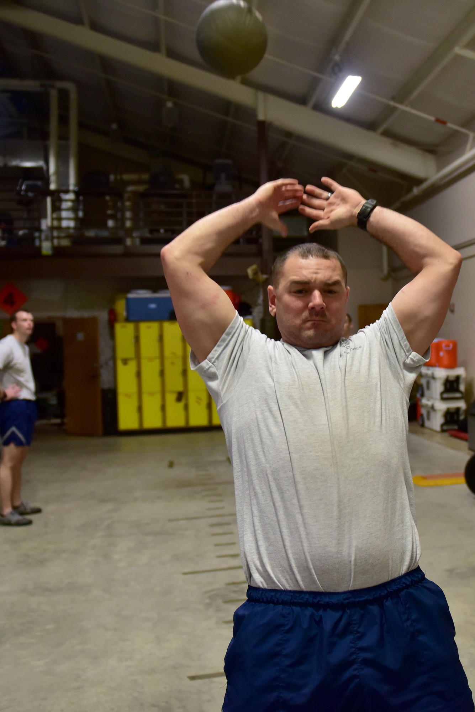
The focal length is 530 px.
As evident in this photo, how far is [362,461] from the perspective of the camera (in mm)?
1084

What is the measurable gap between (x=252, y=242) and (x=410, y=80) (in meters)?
4.51

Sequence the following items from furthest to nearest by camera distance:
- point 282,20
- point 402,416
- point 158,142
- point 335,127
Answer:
point 158,142
point 335,127
point 282,20
point 402,416

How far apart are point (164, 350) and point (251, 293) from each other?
1.91 m

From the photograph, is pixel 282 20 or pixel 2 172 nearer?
pixel 282 20

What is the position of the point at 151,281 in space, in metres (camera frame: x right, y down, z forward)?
(-1.54, -1.32, 9.44)

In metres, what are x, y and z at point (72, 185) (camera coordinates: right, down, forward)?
(-2.96, -3.04, 9.45)

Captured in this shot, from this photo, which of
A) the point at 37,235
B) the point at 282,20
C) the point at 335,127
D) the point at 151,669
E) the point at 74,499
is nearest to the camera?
the point at 151,669

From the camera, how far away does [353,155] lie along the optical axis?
828cm

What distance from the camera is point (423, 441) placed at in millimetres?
6953

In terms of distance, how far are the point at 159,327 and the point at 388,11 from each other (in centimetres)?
528

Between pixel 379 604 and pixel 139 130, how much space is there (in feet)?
37.6

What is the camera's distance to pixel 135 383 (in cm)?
870

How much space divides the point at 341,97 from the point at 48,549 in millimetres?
5903

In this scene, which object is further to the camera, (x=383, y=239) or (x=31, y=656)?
(x=31, y=656)

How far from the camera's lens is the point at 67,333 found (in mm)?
9070

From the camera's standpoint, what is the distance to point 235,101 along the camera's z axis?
759 centimetres

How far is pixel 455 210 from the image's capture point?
746 centimetres

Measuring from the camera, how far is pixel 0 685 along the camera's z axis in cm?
216

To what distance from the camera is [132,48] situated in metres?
7.52

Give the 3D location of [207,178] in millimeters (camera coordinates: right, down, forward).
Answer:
(-664, -3982, 11898)

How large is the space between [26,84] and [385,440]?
10.4 meters

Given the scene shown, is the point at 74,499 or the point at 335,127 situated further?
the point at 335,127
